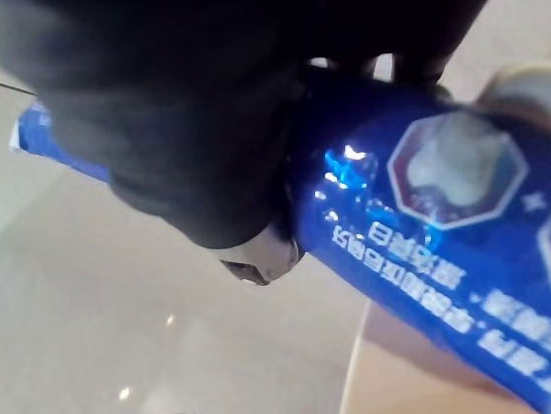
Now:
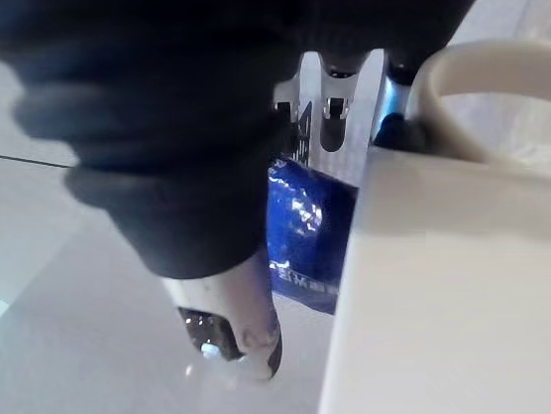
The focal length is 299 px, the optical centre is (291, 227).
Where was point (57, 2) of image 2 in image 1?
on the gripper
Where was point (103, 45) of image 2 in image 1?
on the gripper
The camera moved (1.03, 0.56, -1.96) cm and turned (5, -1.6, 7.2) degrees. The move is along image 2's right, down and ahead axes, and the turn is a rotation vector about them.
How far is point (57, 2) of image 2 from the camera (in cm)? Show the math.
Same point in image 1: it moves with the camera, so can't triangulate
Estimated depth ~ 3.4 cm
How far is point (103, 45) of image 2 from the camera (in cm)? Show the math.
Same point in image 1: it moves with the camera, so can't triangulate
Estimated depth ~ 4.1 cm
